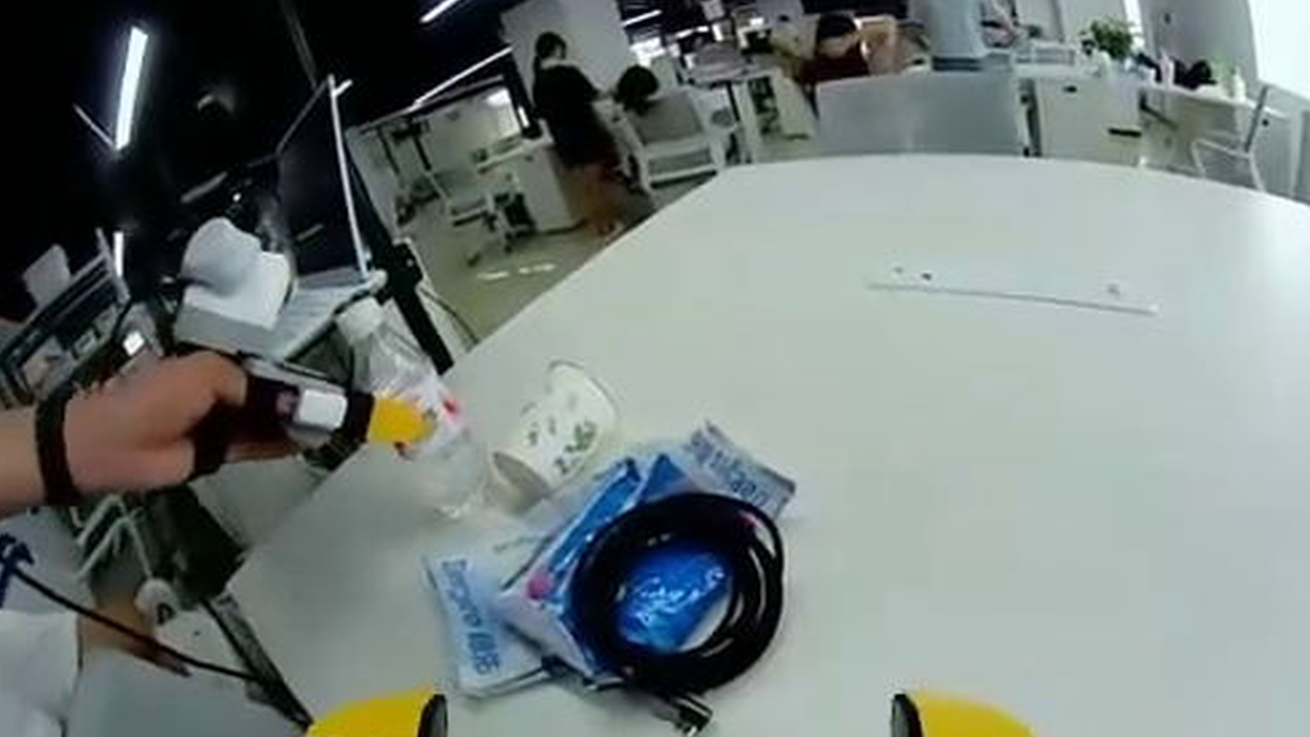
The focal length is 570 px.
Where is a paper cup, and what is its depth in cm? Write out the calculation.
Location: (558, 435)
Opposite edges: (523, 413), (592, 460)
Size in the image = √((592 − 523)² + (460 − 413)²) = 83 px
True size ≈ 5.7 cm
Depth = focal length × true size / size in the image = 570 × 5.7 / 83 = 39.1 cm
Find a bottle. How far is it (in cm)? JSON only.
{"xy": [392, 368], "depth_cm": 34.7}
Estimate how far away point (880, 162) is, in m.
0.89
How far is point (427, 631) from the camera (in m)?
0.33
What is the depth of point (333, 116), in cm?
45.7
